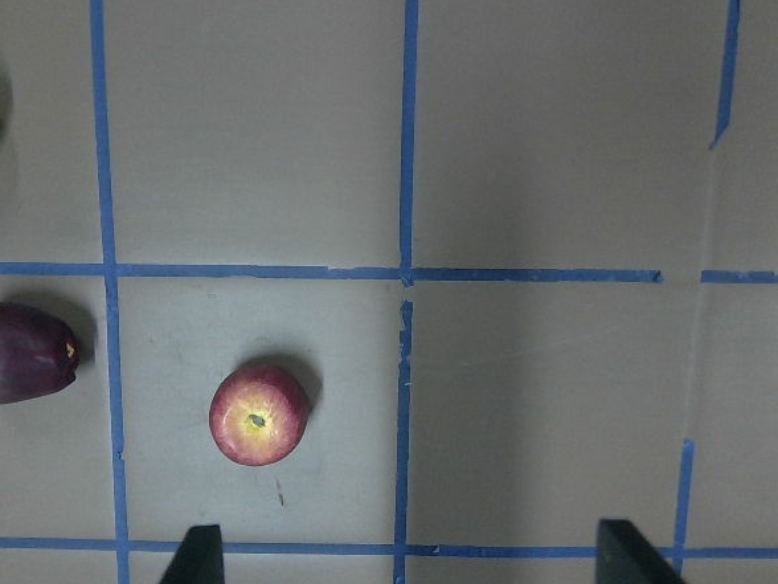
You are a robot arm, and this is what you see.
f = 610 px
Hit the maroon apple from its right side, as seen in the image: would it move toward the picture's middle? No
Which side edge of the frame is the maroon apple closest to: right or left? Left
